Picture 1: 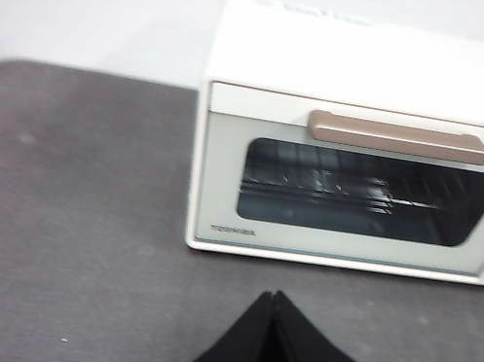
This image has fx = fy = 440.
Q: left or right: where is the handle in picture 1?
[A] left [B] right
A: B
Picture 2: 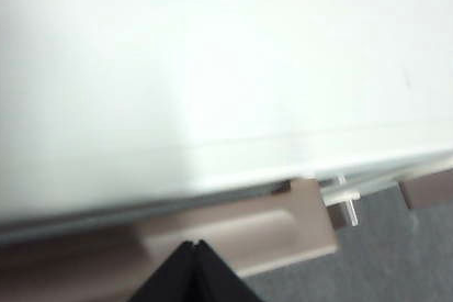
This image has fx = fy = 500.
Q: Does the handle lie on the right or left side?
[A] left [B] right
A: A
